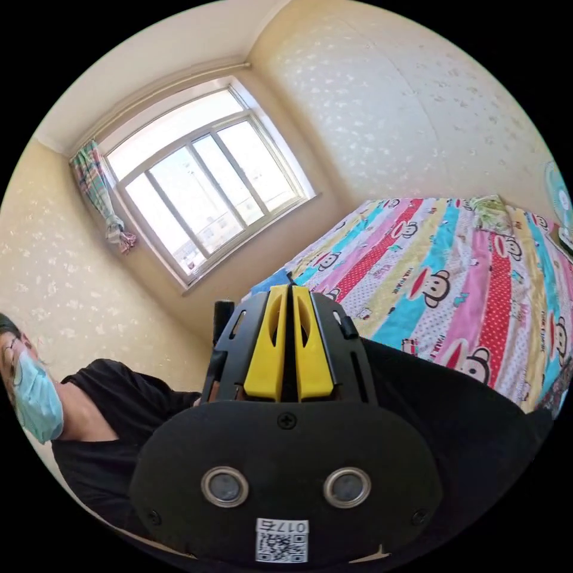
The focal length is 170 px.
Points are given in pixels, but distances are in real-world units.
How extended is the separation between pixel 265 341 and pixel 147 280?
5.643 feet

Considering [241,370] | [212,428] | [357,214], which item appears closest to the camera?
[212,428]

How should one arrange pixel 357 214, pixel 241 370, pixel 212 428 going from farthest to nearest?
pixel 357 214 → pixel 241 370 → pixel 212 428

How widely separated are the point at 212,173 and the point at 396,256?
1751mm

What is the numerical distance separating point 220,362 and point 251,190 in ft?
6.108

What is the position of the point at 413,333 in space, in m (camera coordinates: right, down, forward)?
(0.402, 0.124, 0.417)

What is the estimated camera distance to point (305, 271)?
3.497ft

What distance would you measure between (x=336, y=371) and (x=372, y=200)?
5.917ft

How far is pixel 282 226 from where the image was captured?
1.583 m

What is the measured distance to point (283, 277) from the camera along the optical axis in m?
1.049

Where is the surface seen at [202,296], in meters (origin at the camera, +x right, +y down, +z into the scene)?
(-0.772, 0.038, 1.489)

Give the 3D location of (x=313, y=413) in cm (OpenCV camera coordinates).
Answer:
(1.0, 3.9, 4.7)

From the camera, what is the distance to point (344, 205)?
174.4 cm

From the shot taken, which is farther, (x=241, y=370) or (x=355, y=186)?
(x=355, y=186)

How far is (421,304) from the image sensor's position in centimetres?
46.4

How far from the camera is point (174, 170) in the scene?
1.195m

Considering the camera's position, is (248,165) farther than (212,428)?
Yes

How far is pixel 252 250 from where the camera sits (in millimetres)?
1538

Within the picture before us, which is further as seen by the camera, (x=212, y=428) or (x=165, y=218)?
(x=165, y=218)

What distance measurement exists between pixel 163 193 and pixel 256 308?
1880 millimetres

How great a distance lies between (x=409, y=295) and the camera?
20.36 inches

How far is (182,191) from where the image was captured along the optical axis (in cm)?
130.2

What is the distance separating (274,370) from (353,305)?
25.26 inches
